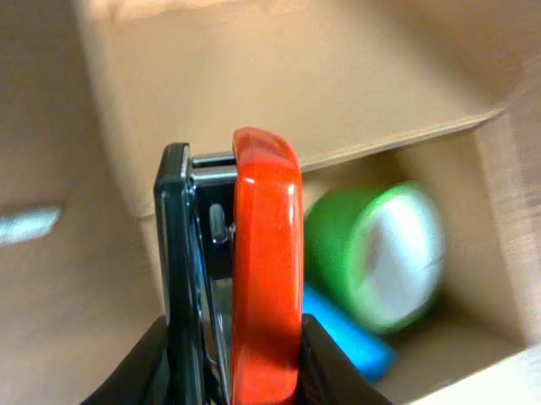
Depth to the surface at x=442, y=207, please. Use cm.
approx. 26.0 cm
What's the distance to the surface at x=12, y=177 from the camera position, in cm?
approx. 22.2 cm
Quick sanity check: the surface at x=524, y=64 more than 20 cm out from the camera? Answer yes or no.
yes
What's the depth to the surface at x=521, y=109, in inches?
approx. 13.6 in
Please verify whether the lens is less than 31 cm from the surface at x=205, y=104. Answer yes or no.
yes
